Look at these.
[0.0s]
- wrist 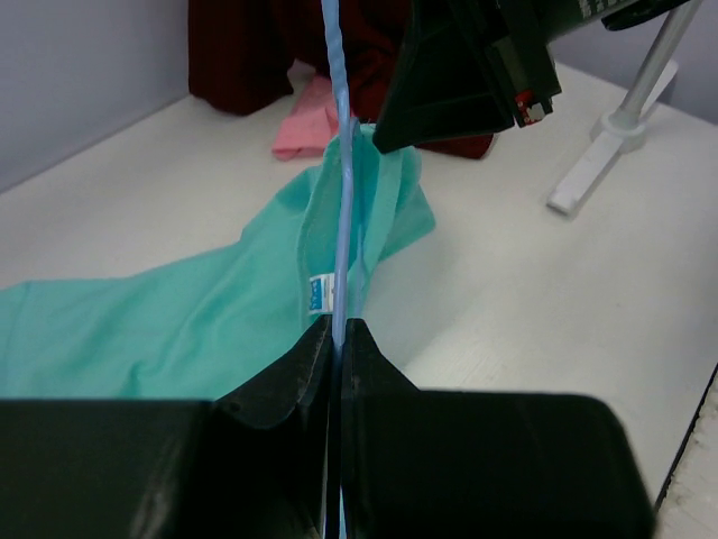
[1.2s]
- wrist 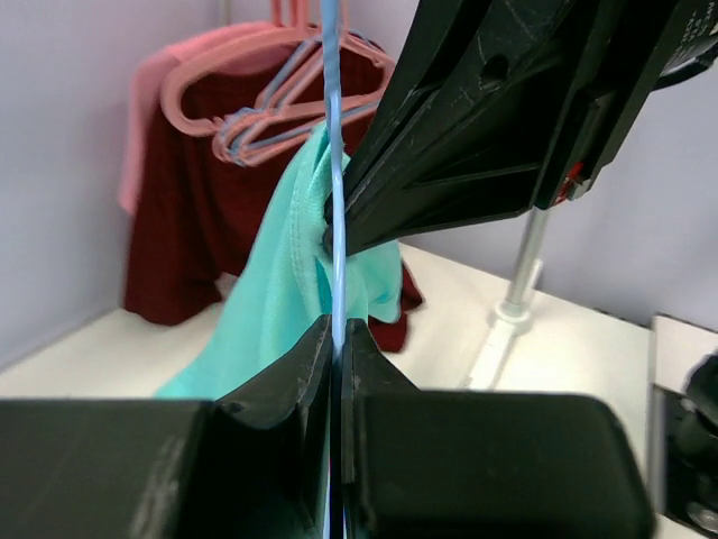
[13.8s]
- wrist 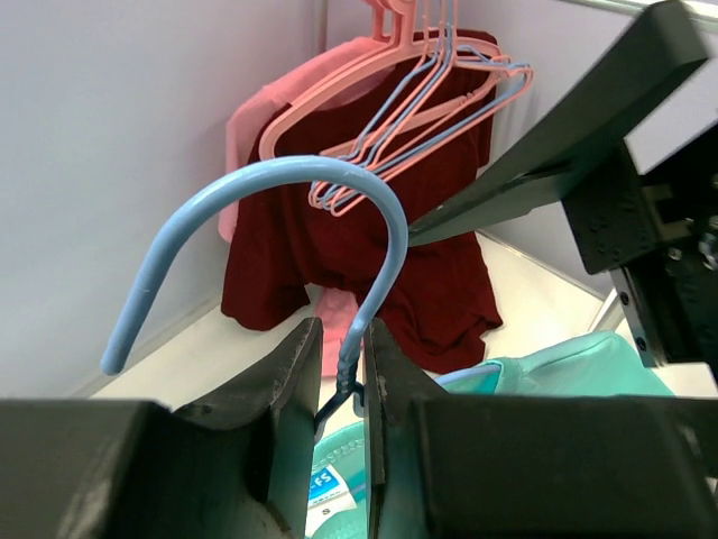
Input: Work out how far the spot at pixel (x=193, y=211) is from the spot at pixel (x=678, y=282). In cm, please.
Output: 16.6
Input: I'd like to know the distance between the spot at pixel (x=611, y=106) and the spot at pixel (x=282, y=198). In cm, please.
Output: 45.6
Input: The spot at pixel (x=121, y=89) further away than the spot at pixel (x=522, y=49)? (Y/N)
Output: N
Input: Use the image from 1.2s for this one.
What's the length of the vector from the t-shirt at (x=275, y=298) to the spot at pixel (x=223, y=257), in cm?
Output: 46.8
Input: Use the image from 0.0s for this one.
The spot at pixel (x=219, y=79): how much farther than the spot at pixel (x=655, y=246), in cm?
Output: 8.4
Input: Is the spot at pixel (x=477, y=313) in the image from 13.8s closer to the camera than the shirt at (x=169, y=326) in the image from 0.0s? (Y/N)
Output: N
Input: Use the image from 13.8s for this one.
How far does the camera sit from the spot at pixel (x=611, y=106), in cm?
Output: 13.3
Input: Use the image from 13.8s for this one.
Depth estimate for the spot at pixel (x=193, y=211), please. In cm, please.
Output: 9.1
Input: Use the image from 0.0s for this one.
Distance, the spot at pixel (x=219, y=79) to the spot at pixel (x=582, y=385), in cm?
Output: 53.6
